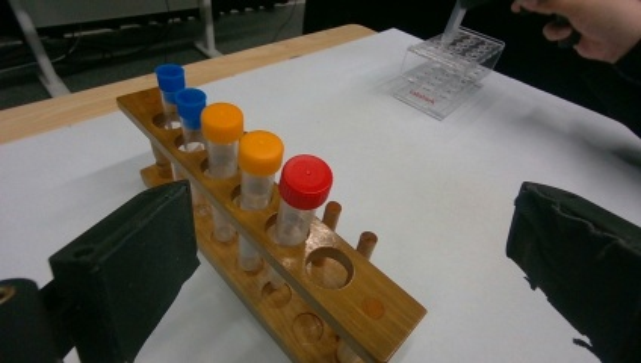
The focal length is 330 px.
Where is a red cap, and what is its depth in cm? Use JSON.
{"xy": [306, 173], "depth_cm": 13.2}
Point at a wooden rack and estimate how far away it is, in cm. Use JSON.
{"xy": [339, 298], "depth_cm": 14.4}
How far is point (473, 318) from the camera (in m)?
0.239
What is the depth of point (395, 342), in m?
0.134
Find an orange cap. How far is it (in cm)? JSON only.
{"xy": [260, 148], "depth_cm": 15.0}
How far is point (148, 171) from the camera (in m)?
0.280
